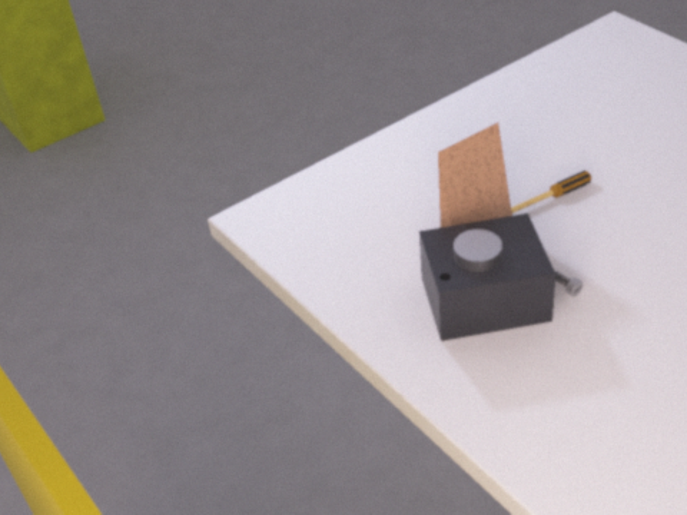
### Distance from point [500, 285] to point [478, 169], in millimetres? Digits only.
152

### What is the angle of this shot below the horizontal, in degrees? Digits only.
42

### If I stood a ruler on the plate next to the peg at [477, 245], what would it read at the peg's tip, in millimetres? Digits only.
14

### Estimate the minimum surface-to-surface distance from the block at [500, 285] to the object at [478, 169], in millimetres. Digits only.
10

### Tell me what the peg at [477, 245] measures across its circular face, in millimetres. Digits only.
49

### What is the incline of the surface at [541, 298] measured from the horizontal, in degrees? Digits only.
90

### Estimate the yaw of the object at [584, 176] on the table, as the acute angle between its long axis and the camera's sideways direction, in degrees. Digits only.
29

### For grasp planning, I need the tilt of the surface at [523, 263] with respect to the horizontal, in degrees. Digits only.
0

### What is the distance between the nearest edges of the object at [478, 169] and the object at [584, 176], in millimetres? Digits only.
5

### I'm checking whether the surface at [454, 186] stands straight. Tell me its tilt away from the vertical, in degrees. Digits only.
13

